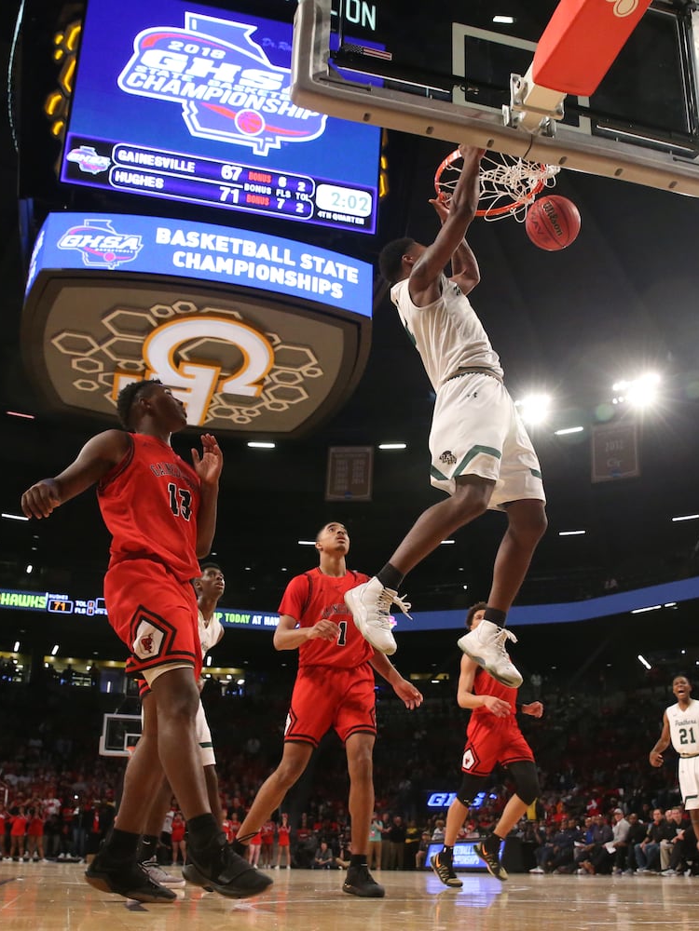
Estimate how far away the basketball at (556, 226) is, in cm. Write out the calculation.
Opposite edges: (552, 194), (552, 251)
Real span ≈ 32.0 cm
Span in the image = 251 - 194 = 57 px
Focal length ≈ 950 px
Depth = focal length * real span / span in the image = 950 * 32.0 / 57 = 533.3 cm
